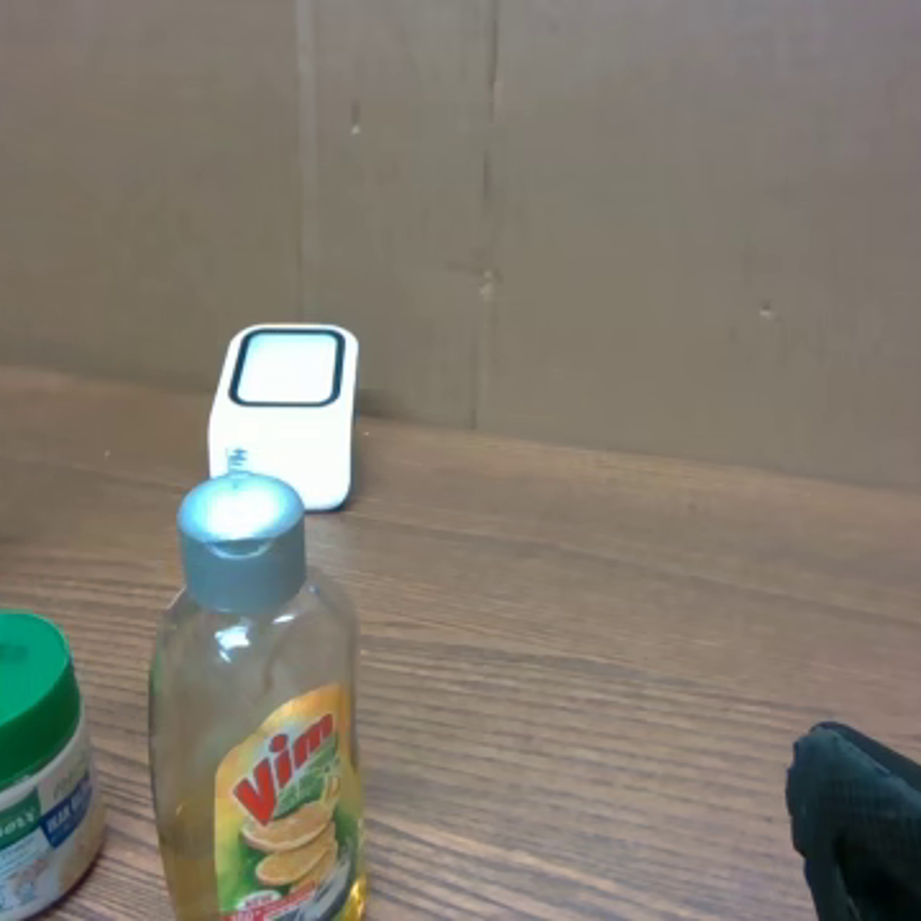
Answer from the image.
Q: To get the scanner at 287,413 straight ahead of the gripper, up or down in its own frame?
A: Go down.
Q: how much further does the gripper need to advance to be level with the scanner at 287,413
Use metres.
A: Roughly 0.41 m.
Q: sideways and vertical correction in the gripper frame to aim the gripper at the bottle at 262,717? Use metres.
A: Shift 0.03 m to the left and 0.08 m down.
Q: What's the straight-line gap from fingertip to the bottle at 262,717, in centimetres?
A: Looks like 12 cm.
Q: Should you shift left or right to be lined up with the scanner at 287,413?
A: Looks like left.
